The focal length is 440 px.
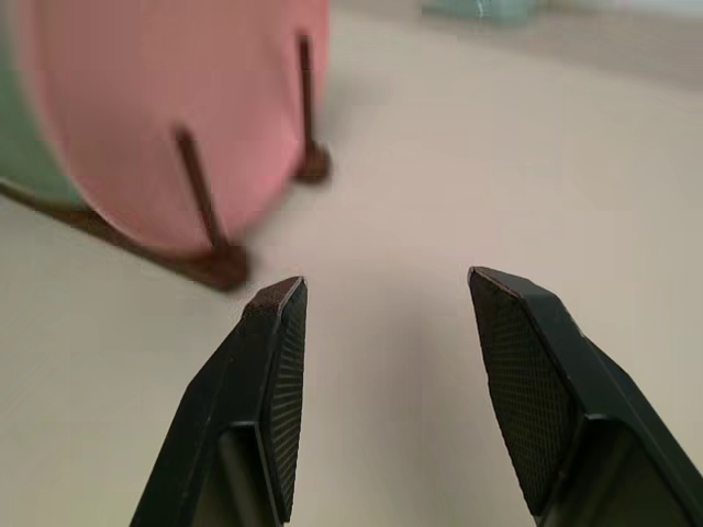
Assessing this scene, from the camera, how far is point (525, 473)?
0.238ft

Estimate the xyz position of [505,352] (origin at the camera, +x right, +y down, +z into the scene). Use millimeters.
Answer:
(29, 17, 79)

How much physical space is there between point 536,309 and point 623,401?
1.8 cm

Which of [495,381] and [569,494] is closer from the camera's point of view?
[569,494]

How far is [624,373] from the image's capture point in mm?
63

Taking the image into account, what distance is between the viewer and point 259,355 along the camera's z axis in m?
0.07

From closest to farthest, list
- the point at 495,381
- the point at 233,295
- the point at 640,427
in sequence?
the point at 640,427 < the point at 495,381 < the point at 233,295

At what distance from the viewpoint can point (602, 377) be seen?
2.42 inches

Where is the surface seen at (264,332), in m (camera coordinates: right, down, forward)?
(-0.013, 0.011, 0.071)

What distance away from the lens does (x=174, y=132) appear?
191 millimetres

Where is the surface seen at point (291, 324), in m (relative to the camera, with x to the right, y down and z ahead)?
(-0.010, 0.011, 0.078)

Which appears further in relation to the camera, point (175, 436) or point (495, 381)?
point (495, 381)

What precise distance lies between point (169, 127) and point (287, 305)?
0.476 ft

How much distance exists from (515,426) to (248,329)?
49mm

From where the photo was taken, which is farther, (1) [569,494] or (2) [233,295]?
(2) [233,295]

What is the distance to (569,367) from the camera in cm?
6.2

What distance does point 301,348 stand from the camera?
8.7cm

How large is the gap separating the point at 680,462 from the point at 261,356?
0.193 ft

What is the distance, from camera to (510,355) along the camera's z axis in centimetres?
7.7

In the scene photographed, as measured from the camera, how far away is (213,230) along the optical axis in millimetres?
225

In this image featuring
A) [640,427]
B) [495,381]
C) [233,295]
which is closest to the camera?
[640,427]

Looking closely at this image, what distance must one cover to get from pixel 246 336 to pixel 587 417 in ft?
0.17
